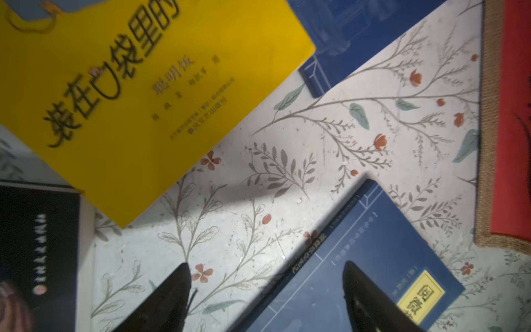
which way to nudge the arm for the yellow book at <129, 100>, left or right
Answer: left
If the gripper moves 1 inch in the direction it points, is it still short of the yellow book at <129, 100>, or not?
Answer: yes
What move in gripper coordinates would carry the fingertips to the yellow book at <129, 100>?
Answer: left 7.1 cm, up 7.3 cm, forward 3.8 cm
